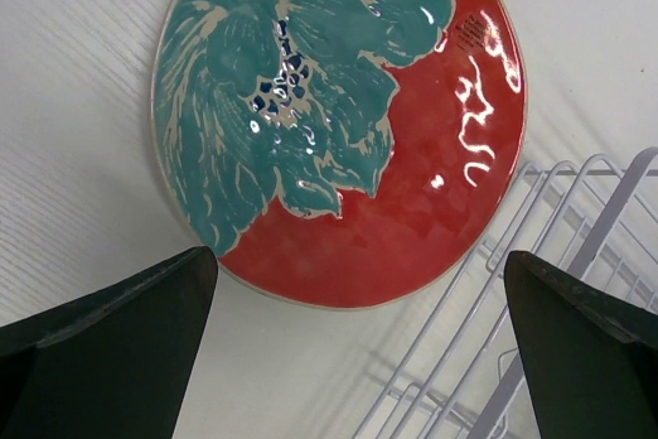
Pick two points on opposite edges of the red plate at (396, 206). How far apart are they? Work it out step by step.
Real size ≈ 20.0 cm
Edges: (315, 303), (501, 6)
Apparent size = √((501 - 315)² + (303 - 6)²) = 350 px
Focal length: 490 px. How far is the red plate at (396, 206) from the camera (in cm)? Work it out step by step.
Distance from the camera = focal length · real size / apparent size = 490 · 20.0 / 350 = 28.0 cm
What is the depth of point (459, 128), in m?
0.30
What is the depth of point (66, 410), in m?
0.08
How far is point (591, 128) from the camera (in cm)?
37.0
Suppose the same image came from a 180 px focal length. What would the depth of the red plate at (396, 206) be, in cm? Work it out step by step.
Distance from the camera = focal length · real size / apparent size = 180 · 20.0 / 350 = 10.3 cm
